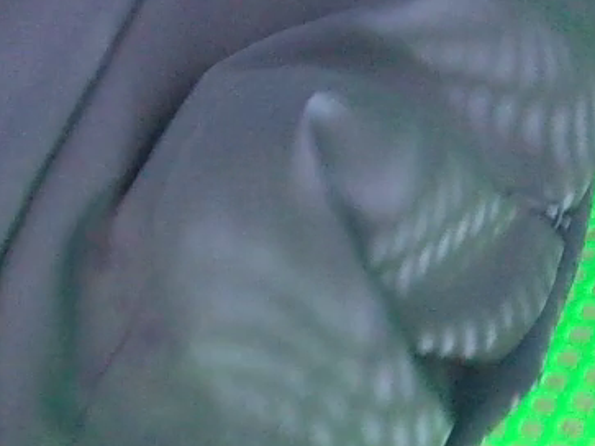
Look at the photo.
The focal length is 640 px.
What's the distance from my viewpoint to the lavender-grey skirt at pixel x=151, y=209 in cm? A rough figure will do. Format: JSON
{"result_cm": 15}
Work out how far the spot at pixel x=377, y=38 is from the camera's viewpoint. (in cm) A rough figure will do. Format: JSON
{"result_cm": 16}
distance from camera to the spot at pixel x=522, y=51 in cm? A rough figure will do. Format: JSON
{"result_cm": 18}
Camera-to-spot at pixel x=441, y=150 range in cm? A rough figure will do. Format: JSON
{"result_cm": 16}
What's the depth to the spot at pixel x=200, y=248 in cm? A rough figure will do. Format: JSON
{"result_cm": 15}
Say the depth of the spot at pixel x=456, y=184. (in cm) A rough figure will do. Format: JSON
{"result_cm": 17}
